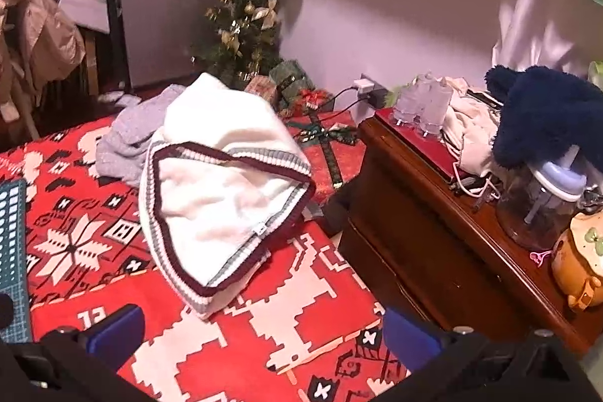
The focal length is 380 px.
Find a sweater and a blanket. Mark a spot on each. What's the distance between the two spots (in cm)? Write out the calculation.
Sweater: at (218, 194), depth ≈ 35.6 cm
Blanket: at (228, 359), depth ≈ 30.2 cm
Offset across the image ≈ 14.4 cm
Depth offset = 35.6 − 30.2 = 5.4 cm
Straight-line distance = √(offset across the image² + depth offset²) = √(14.4² + 5.4²) = 15.4 cm
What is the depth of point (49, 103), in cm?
146.7
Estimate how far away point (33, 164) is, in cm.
47.6
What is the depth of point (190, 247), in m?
0.352
